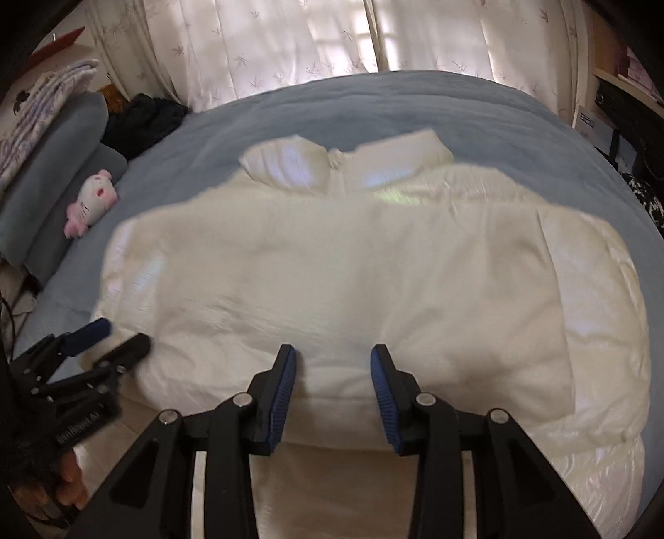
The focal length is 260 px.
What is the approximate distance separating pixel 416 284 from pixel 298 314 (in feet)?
0.219

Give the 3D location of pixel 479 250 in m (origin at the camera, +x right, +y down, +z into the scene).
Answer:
(0.090, -0.022, 0.139)

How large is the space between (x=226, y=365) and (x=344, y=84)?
793 mm

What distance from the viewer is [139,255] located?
183 mm

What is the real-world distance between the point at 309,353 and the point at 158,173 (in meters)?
0.618

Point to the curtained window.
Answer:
(290, 37)

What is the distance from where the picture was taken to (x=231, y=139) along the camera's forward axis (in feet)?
1.470

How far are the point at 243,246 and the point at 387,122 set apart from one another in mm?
338

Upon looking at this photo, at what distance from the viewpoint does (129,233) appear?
19.7 centimetres

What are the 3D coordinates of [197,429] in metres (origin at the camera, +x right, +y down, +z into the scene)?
(-0.044, 0.047, 0.065)

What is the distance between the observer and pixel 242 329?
136mm

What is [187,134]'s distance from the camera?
0.622m

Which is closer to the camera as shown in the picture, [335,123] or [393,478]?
[393,478]

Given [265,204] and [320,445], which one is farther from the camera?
[265,204]

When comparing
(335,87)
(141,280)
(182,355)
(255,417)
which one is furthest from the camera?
(335,87)

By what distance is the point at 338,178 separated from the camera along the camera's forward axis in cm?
20.8

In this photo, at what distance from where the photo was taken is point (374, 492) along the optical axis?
3.62 inches

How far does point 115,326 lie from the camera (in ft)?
0.501
